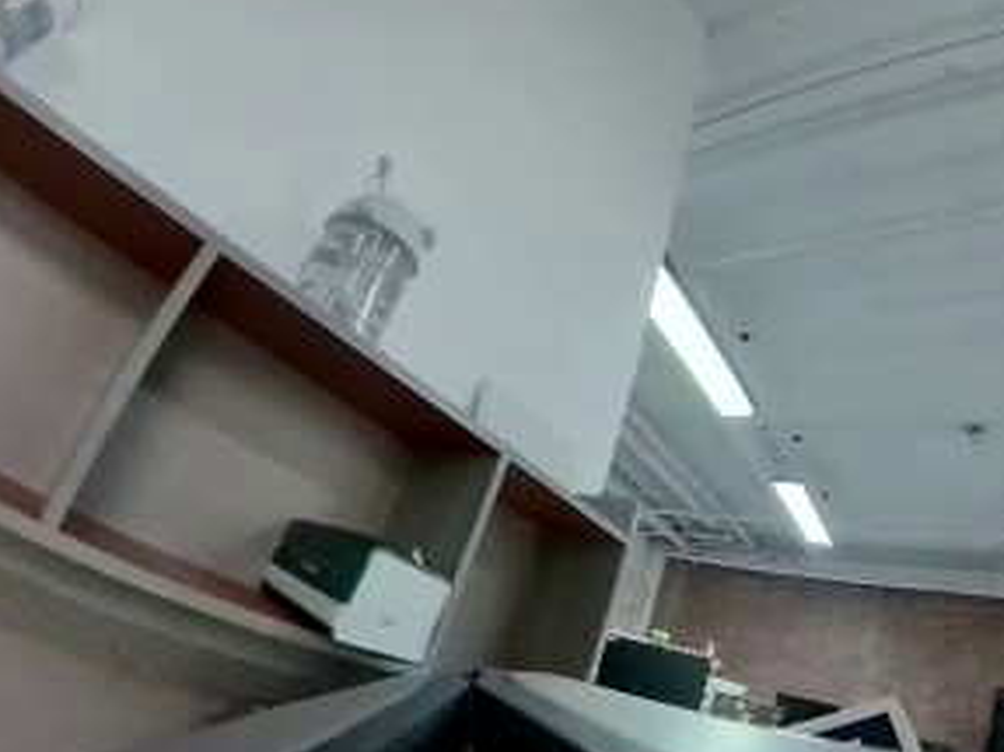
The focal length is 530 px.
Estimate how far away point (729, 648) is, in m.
4.95
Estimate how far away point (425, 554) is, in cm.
49.8
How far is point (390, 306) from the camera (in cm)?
45.7
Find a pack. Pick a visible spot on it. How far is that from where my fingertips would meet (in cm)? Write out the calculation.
Where the fingertips would meet: at (503, 667), depth ≈ 11.0 cm
Pack: at (369, 575), depth ≈ 36.4 cm
Ahead = object depth − fingertip depth = 36.4 − 11.0 = 25.4 cm
Right of the fingertips ≈ -7.8 cm
Down from the fingertips ≈ 5.4 cm
Straight-line distance = √(ahead² + right² + down²) = √(25.4² + (-7.8)² + 5.4²) = 27.1 cm
